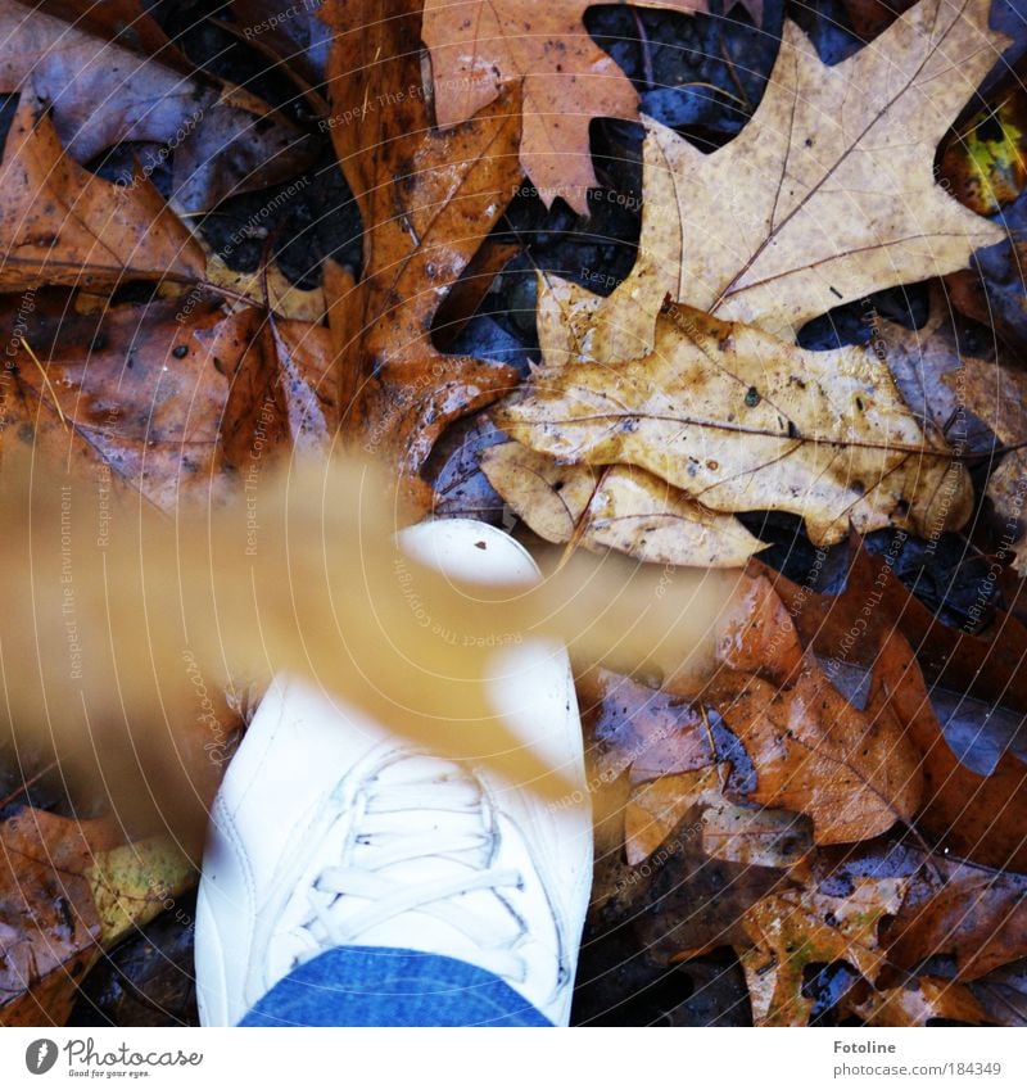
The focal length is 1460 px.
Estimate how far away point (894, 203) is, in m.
0.397
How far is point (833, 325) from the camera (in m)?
0.414
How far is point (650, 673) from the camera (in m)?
0.413
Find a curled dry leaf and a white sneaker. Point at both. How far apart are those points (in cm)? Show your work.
Curled dry leaf: at (750, 426), depth ≈ 39.9 cm
White sneaker: at (399, 827), depth ≈ 40.8 cm
Gap across the image ≈ 14.8 cm
Depth gap = 40.8 - 39.9 = 0.9 cm
Distance = √(gap across the image² + depth gap²) = √(14.8² + 0.9²) = 14.8 cm
